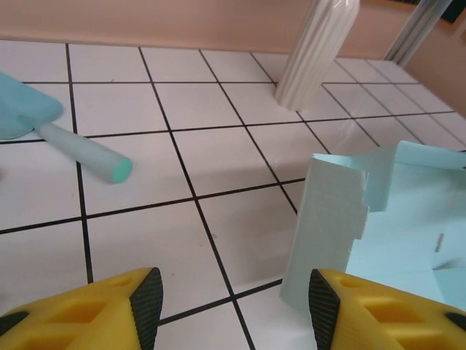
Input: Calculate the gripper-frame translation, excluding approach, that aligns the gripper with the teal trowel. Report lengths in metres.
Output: left by 0.210; up by 0.003
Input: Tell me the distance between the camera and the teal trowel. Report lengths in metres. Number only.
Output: 0.290
